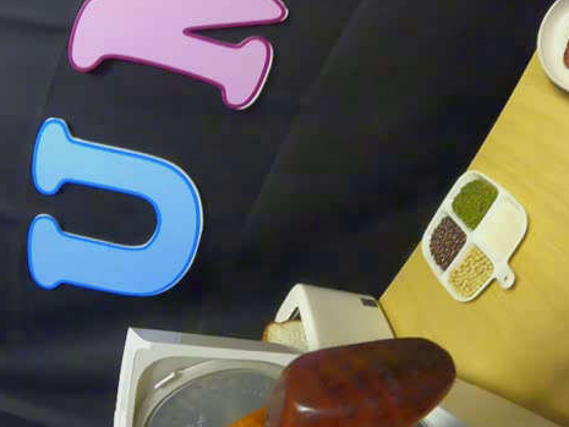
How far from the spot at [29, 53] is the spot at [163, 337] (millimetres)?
around 500 millimetres

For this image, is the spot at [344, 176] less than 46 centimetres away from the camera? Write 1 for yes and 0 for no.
0

